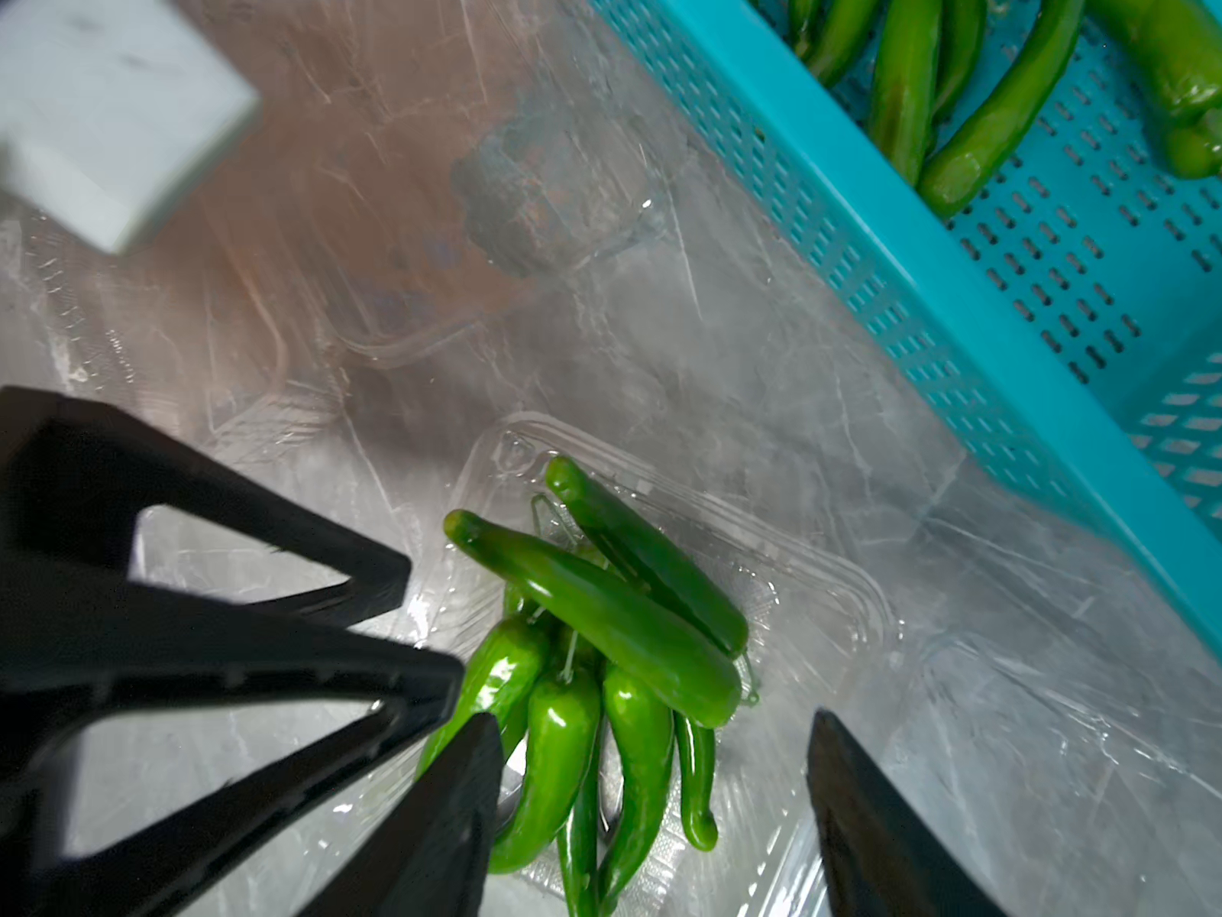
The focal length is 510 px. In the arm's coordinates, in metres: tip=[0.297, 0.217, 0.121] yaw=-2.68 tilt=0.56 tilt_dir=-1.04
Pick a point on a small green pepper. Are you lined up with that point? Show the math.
Small green pepper: pixel (644, 638)
Spot straight below the gripper: (663, 655)
Offset right in the picture ≈ -0.005 m
Offset up in the picture ≈ 0.005 m
Picture right, in the arm's axes = (cos(yaw), sin(yaw)) = (cos(-2.68), sin(-2.68)) = (-0.895, -0.445)
Picture up, in the arm's axes = (-sin(yaw), cos(yaw)) = (0.445, -0.895)
Move = offset right × picture right + offset up × picture up = -0.005 × (-0.895, -0.445) + 0.005 × (0.445, -0.895) = (0.007, -0.002) m
Goal = tip + move = (0.297, 0.217) + (0.007, -0.002) = (0.304, 0.215) m
Distance to move = √(0.007² + (-0.002)²) = 0.007 m
Lined up (within 0.02 m)? 0.007 < 0.02, so yes
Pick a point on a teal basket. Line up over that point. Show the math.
Teal basket: pixel (1152, 348)
Spot straight below the gripper: (663, 655)
Offset right in the picture ≈ 0.185 m
Offset up in the picture ≈ 0.097 m
Picture right, in the arm's axes = (cos(yaw), sin(yaw)) = (cos(-2.68), sin(-2.68)) = (-0.895, -0.445)
Picture up, in the arm's axes = (-sin(yaw), cos(yaw)) = (0.445, -0.895)
Move = offset right × picture right + offset up × picture up = 0.185 × (-0.895, -0.445) + 0.097 × (0.445, -0.895) = (-0.122, -0.169) m
Goal = tip + move = (0.297, 0.217) + (-0.122, -0.169) = (0.175, 0.048) m
Distance to move = √((-0.122)² + (-0.169)²) = 0.208 m
Lined up before the move (within 0.02 m)? 0.208 ≥ 0.02, so no
